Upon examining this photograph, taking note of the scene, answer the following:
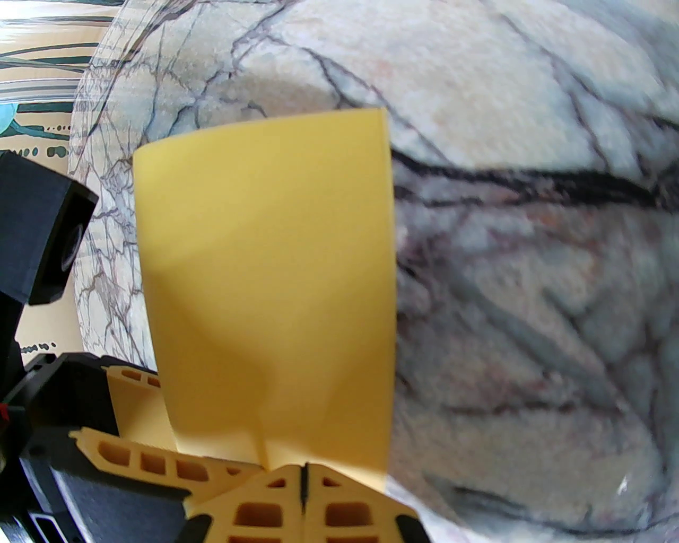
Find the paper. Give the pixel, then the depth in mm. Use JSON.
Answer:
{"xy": [266, 265], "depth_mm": 90}

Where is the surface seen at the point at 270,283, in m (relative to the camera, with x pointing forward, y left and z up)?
(0.090, 0.009, -0.002)

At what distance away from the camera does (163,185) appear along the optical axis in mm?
100

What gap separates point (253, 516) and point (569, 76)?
0.379ft

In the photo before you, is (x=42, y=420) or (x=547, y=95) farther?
(x=42, y=420)

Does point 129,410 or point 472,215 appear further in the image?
point 129,410

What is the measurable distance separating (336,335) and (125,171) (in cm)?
20.7

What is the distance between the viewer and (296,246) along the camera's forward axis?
8.7 centimetres

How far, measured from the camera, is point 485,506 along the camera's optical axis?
68 millimetres

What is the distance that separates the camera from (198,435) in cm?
11.3

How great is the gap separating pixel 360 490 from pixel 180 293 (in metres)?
0.075

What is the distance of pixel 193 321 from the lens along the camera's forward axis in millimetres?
103

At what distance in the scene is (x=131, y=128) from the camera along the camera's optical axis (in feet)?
0.675

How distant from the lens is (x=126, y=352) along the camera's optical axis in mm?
275

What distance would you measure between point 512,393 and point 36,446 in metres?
0.120

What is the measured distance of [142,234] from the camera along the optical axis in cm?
10.7

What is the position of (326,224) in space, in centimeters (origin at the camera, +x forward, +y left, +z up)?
(8.4, -0.4, 1.2)
